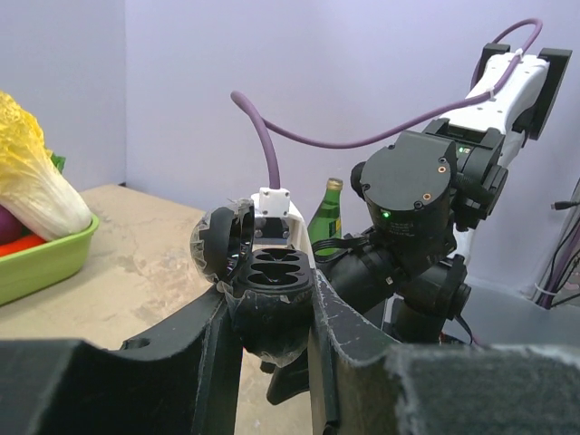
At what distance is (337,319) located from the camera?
9.1 cm

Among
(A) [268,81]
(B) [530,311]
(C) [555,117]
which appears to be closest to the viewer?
(C) [555,117]

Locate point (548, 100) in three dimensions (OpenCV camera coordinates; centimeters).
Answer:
(30.4, -14.5, 42.0)

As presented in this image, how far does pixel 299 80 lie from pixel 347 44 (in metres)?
0.12

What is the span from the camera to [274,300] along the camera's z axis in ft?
0.33

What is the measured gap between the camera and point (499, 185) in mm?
285

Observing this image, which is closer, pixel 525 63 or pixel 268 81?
pixel 525 63

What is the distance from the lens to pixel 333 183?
606 mm

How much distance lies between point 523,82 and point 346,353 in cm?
42.0

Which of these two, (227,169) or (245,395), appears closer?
(245,395)

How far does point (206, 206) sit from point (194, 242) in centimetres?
83.4

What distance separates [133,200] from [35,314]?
1.410 feet

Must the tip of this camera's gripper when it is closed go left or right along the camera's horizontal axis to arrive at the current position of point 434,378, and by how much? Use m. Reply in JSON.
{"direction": "right", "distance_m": 0.021}

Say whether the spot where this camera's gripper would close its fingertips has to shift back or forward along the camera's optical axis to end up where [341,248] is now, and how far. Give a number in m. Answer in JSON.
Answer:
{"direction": "forward", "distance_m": 0.151}

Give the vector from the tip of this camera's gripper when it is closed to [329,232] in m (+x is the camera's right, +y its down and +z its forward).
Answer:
(0.066, -0.003, 0.465)

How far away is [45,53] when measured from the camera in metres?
0.68

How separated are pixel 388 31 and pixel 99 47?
2.056 feet

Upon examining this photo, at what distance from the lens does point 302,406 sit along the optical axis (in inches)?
15.52

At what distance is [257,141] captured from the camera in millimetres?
812

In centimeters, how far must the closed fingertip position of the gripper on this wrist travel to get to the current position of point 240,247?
3.3

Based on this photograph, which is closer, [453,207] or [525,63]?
[453,207]

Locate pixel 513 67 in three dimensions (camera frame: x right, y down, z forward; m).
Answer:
(0.241, -0.169, 0.386)

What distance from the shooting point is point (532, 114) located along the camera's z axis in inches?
17.20

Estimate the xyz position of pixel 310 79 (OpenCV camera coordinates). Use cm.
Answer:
(3.0, -29.4, 73.3)

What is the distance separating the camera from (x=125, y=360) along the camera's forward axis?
4.0 cm

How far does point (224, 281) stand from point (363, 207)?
0.70 m

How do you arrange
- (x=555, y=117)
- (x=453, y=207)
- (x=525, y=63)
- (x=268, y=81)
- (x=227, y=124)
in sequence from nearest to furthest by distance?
(x=453, y=207)
(x=525, y=63)
(x=555, y=117)
(x=268, y=81)
(x=227, y=124)
